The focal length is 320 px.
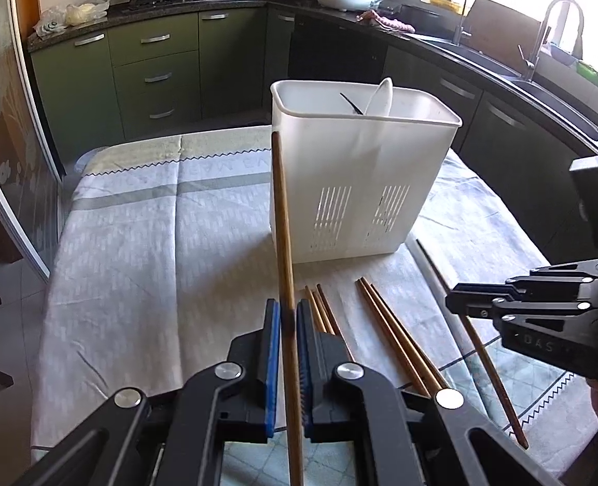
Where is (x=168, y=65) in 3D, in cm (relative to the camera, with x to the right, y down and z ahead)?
(-66.9, -91.4, 136.5)

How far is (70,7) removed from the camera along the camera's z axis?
0.955 metres

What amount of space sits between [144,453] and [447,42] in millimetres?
1493

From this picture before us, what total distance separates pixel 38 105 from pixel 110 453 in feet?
5.718

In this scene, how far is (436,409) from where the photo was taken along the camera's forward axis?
64 mm

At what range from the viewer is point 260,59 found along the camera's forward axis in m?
1.628

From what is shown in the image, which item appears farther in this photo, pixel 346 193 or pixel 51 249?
pixel 51 249

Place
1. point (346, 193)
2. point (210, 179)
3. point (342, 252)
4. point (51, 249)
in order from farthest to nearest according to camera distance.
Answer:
point (51, 249) > point (210, 179) > point (342, 252) > point (346, 193)

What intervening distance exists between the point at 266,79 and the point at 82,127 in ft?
3.579

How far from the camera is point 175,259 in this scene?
29.5 centimetres

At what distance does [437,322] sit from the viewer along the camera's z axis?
0.278 m

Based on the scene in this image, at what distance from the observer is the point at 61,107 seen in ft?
3.790

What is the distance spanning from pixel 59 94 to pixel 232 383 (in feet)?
5.634

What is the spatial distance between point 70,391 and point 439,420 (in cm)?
26.6

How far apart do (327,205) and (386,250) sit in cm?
10.5

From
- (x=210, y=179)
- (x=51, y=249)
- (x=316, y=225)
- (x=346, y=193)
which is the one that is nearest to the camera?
(x=346, y=193)

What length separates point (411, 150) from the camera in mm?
222

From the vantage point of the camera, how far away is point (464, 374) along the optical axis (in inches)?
9.54

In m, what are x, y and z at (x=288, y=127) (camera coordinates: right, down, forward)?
(-0.006, -0.073, 0.193)

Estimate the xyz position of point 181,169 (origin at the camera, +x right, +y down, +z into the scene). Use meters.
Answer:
(-0.153, -0.096, 0.391)

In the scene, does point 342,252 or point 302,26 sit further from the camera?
point 302,26

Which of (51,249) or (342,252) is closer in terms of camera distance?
(342,252)

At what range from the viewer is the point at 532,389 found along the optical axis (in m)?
0.228
